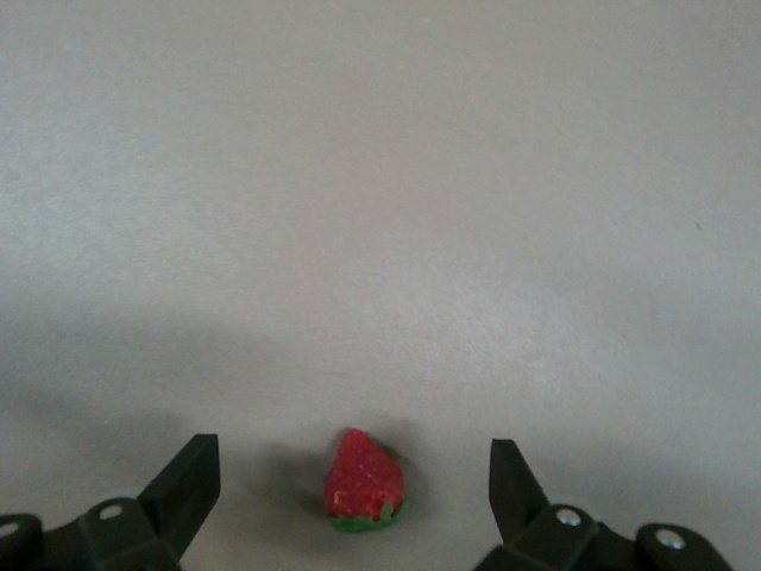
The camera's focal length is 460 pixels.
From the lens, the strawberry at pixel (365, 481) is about 17 cm away.
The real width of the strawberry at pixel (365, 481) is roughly 3 cm.
